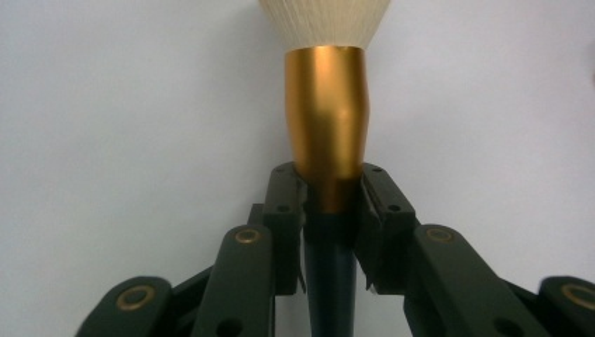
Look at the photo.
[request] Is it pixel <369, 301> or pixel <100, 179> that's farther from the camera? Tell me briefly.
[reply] Seen from the camera, of pixel <369, 301> and pixel <100, 179> the further one is pixel <369, 301>.
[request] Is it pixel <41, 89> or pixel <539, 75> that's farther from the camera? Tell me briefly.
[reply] Seen from the camera, of pixel <41, 89> and pixel <539, 75> the further one is pixel <539, 75>.
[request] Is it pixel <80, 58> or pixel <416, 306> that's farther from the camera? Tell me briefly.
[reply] Seen from the camera, of pixel <80, 58> and pixel <416, 306> the further one is pixel <80, 58>.
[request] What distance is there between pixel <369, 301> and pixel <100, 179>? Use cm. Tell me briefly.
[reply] Measured point to point, pixel <369, 301> and pixel <100, 179> are 11.8 centimetres apart.
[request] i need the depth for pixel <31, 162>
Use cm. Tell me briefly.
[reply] Pixel <31, 162> sits 10.6 centimetres from the camera.
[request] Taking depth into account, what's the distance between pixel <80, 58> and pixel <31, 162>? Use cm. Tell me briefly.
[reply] The straight-line distance between pixel <80, 58> and pixel <31, 162> is 4.1 centimetres.
